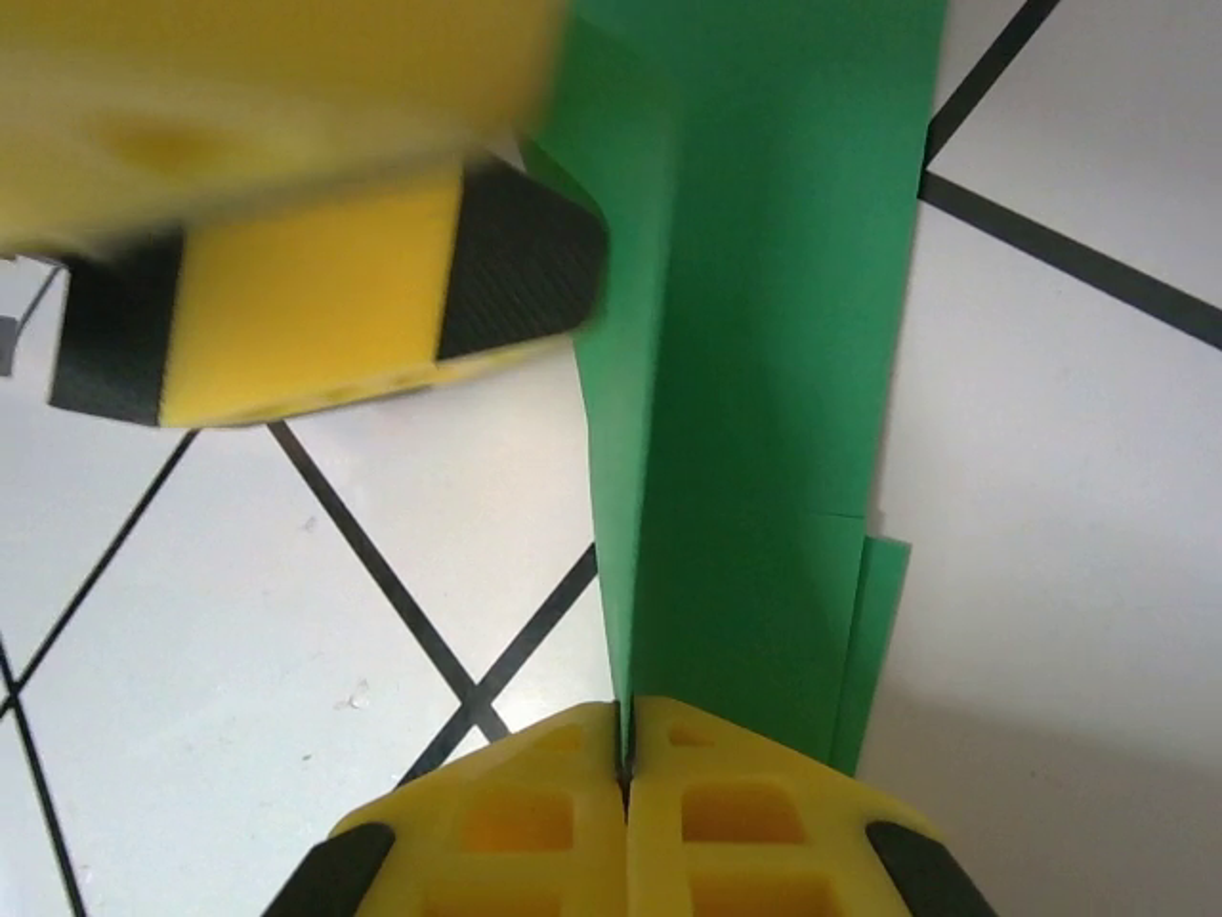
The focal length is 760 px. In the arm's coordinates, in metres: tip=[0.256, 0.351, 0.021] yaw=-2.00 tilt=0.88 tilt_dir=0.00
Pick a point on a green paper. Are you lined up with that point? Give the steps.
Green paper: at (884, 558)
Spot straight below the gripper: (665, 741)
Offset right in the picture: about 0.032 m
Offset up in the picture: about 0.022 m
Picture right, in the arm's axes = (cos(yaw), sin(yaw)) = (cos(-2.00), sin(-2.00)) = (-0.416, -0.909)
Picture up, in the arm's axes = (-sin(yaw), cos(yaw)) = (0.909, -0.416)
Move = offset right * picture right + offset up * picture up = 0.032 * (-0.416, -0.909) + 0.022 * (0.909, -0.416) = (0.007, -0.038) m
Goal = tip + move = (0.256, 0.351) + (0.007, -0.038) = (0.263, 0.313) m
Distance to move = sqrt(0.007^2 + (-0.038)^2) = 0.039 m
Lined up (within 0.02 m)? 0.039 >= 0.02, so no
